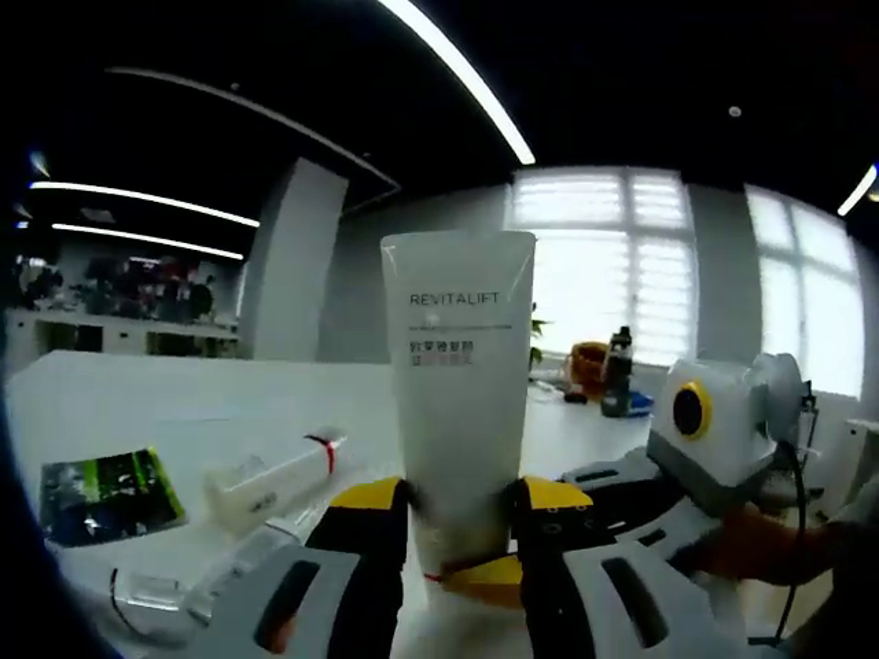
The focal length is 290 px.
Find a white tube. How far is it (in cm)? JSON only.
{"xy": [456, 284], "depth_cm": 7.8}
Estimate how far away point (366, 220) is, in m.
3.535
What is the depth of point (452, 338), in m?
0.080
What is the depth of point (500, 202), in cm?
253.4
